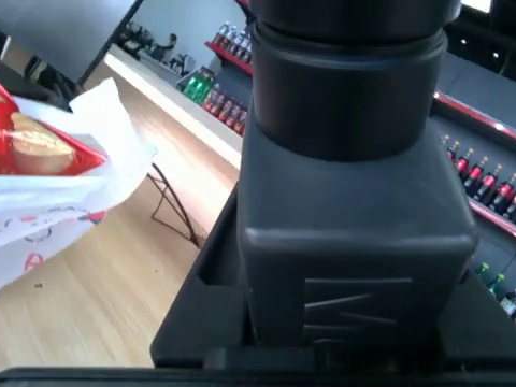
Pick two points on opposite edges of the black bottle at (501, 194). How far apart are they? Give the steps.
Real size ≈ 19.5 cm
Edges: (494, 210), (513, 173)
Size in pixels = sqrt((513 - 494)^2 + (210 - 173)^2) = 42 px
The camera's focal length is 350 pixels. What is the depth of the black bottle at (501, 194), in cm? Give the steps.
Depth = focal length * real size / size in pixels = 350 * 19.5 / 42 = 162.5 cm
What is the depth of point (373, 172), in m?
0.063
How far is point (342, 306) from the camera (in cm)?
6.4
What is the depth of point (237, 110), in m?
2.091
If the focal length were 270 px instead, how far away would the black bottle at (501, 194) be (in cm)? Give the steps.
Depth = focal length * real size / size in pixels = 270 * 19.5 / 42 = 125.4 cm
